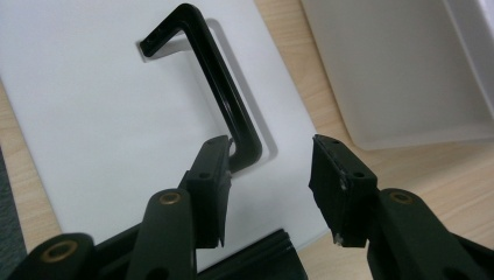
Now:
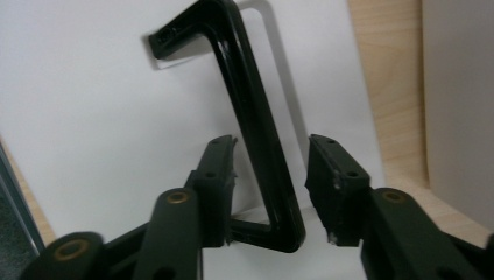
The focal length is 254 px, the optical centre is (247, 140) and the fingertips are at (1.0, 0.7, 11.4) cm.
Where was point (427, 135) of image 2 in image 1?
[339, 107]
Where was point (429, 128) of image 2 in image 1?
[339, 102]
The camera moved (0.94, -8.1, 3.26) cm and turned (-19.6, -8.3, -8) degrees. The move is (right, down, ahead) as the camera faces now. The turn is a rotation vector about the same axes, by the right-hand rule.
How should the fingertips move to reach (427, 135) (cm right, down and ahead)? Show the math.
In image 1: (339, 107)
Lens distortion: small
Corrected for the turn = (339, 107) rotated by (19.6, 8.3, 8) degrees = (408, 24)
Parallax in y = 24 - 135 = -111 px
Pixels from centre = 24 - 140 = -116 px
Depth = (focal length * move down - pixels from centre * move ahead) / parallax = (254 * (-8.1) - (-116) * 3.26) / (-111) = (-2057.4 - (-378.16)) / (-111) = -1679.24 / (-111) = 15.1 cm
Right of the camera = (x - centre x) * depth / focal length = (427 - 247) * 15.1 / 254 = 10.7 cm
Down from the camera = (y - centre y) * depth / focal length = (135 - 140) * 15.1 / 254 = -0.3 cm
Offset = (right, down, depth) - fingertips = (10.7, -0.3, 15.1) - (1.0, 0.7, 11.4) = (9.7, -1.0, 3.7) cm
Is that point where the fingertips would close? no
